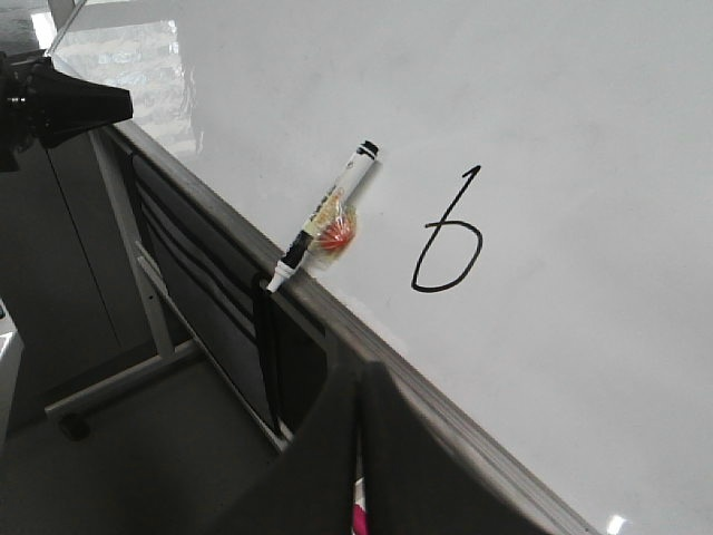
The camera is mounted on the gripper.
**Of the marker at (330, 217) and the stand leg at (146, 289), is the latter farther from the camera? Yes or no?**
Yes

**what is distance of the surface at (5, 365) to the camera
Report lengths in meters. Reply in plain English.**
Somewhere near 0.513 m.

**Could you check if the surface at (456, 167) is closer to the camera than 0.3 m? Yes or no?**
No

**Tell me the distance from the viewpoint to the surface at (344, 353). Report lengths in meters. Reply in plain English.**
Around 0.372 m.

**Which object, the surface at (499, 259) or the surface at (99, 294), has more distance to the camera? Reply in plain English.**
The surface at (99, 294), I'd say.

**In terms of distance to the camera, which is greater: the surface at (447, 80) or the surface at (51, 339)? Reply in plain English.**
The surface at (51, 339) sits farther back.

